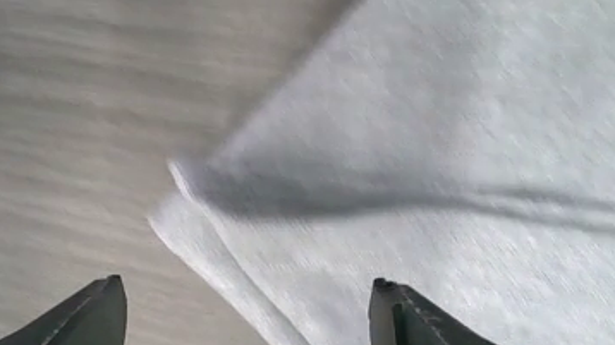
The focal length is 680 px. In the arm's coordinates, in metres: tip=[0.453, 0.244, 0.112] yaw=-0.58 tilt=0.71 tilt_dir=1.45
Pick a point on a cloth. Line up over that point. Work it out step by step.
Cloth: at (545, 134)
Going straight down, the gripper lands at: (338, 216)
Offset right in the picture ≈ 0.060 m
Offset up in the picture ≈ 0.030 m
Picture right, in the arm's axes = (cos(yaw), sin(yaw)) = (cos(-0.58), sin(-0.58)) = (0.836, -0.548)
Picture up, in the arm's axes = (-sin(yaw), cos(yaw)) = (0.548, 0.836)
Move = offset right * picture right + offset up * picture up = 0.060 * (0.836, -0.548) + 0.030 * (0.548, 0.836) = (0.067, -0.008) m
Target = tip + move = (0.453, 0.244) + (0.067, -0.008) = (0.520, 0.236) m
Distance to move = sqrt(0.067^2 + (-0.008)^2) = 0.067 m
Lined up before the move (within 0.02 m)? 0.067 >= 0.02, so no
